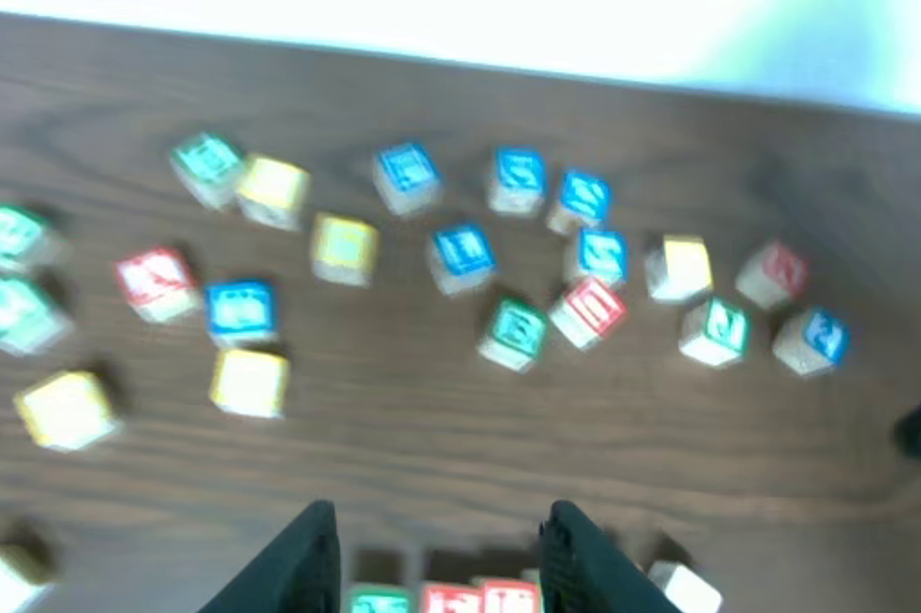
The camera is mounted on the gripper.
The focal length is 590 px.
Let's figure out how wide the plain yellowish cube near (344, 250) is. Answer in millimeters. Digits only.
37
